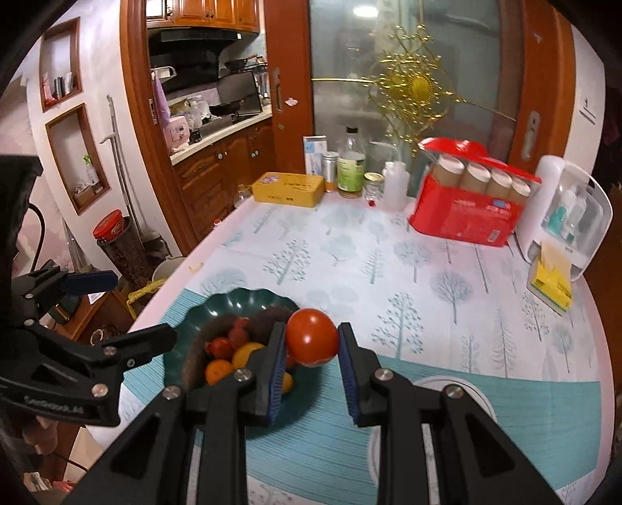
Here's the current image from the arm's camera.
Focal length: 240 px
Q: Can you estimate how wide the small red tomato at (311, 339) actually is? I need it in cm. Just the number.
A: 2.5
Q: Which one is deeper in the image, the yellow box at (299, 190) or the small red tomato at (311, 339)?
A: yellow box
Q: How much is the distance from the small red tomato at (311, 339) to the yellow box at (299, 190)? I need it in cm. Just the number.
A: 52.8
